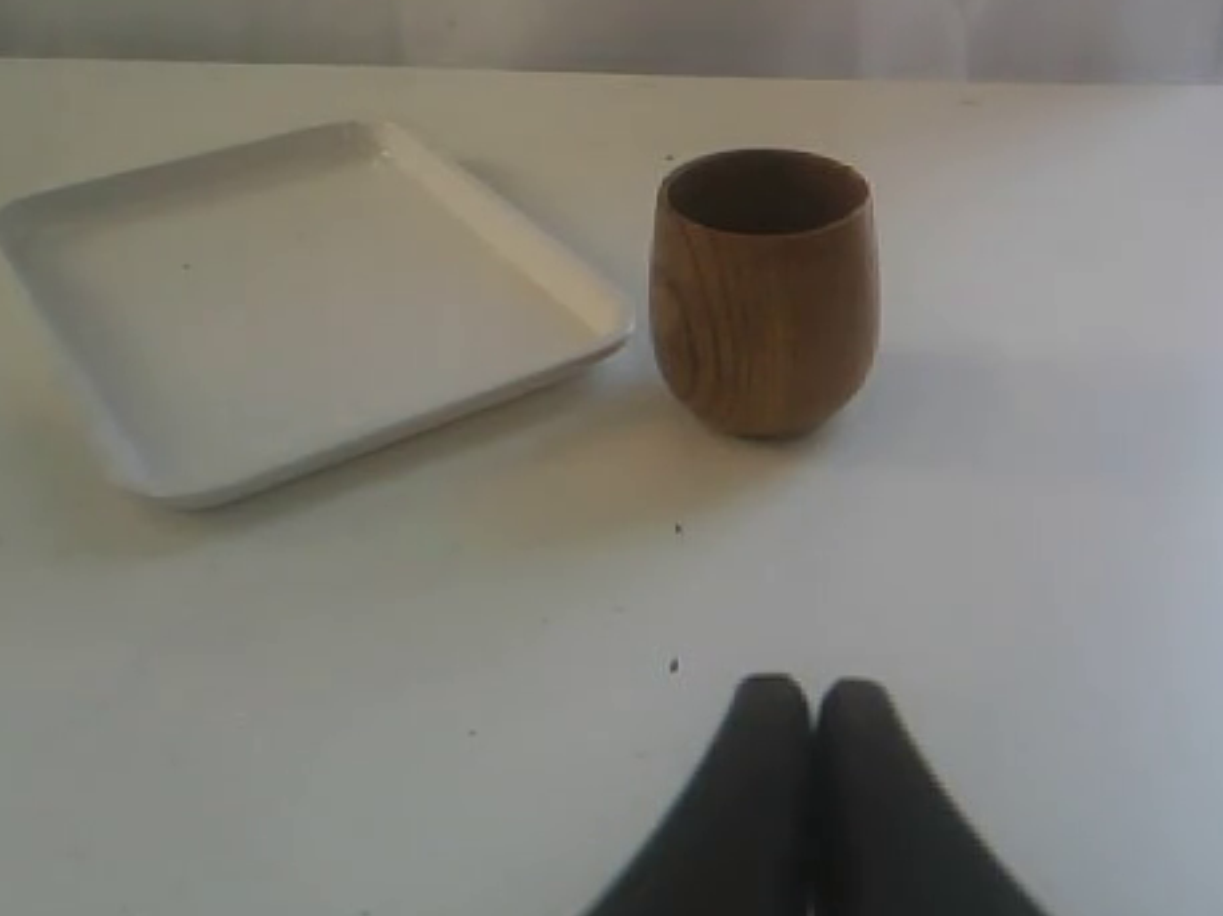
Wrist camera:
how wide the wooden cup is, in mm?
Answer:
77
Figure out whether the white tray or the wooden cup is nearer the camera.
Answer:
wooden cup
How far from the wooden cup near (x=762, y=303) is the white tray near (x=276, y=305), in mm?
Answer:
220
